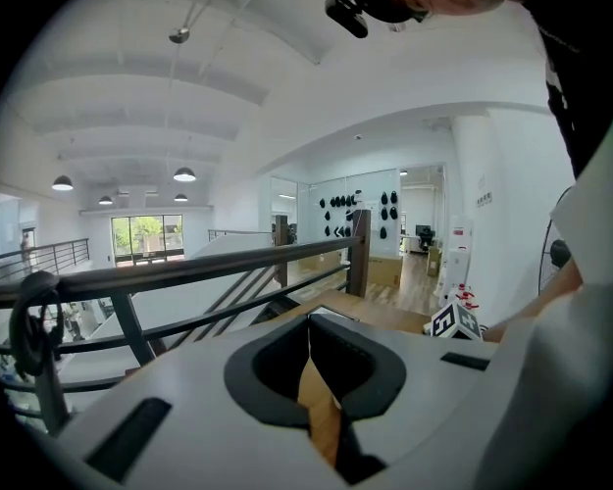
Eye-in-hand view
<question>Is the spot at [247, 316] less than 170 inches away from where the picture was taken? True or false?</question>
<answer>True.</answer>
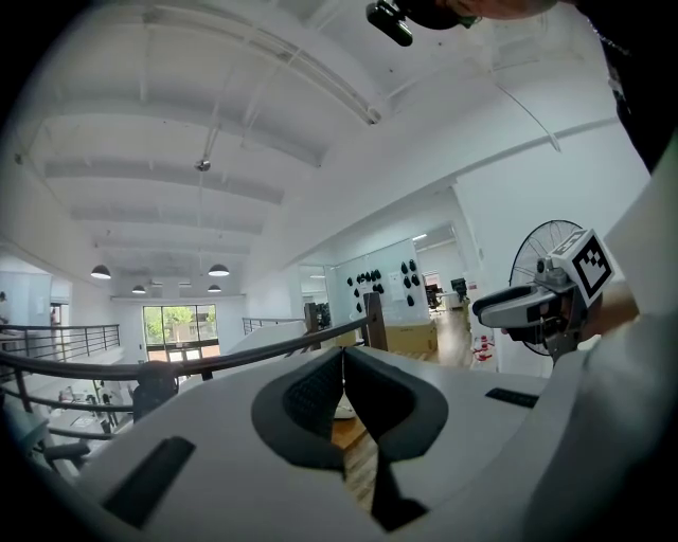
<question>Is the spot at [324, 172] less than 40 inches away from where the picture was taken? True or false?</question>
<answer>False.</answer>
